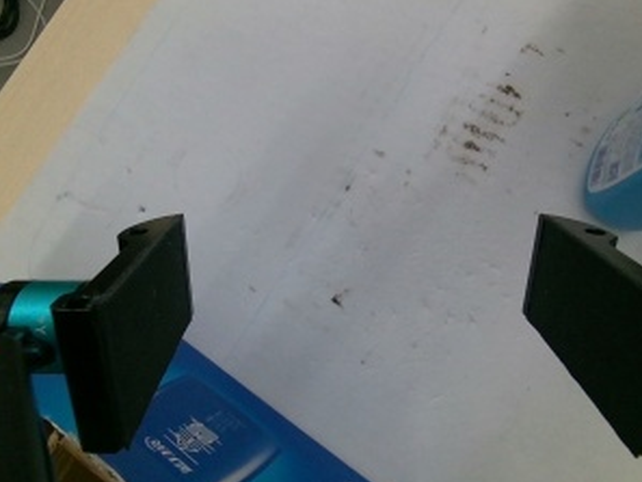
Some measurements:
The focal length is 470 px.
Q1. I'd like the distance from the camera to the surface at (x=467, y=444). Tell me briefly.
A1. The distance between the lens and the surface at (x=467, y=444) is 29 centimetres.

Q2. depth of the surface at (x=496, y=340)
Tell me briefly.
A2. The depth of the surface at (x=496, y=340) is 29 centimetres.

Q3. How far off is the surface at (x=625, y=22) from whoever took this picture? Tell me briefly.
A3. Measured from the camera, the surface at (x=625, y=22) is 31 centimetres away.

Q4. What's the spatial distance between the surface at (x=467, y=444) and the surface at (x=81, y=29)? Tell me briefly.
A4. distance from the surface at (x=467, y=444) to the surface at (x=81, y=29) is roughly 41 centimetres

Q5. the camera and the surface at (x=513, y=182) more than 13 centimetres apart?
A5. Yes

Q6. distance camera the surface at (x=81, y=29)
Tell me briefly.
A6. The surface at (x=81, y=29) is at a depth of 37 centimetres.

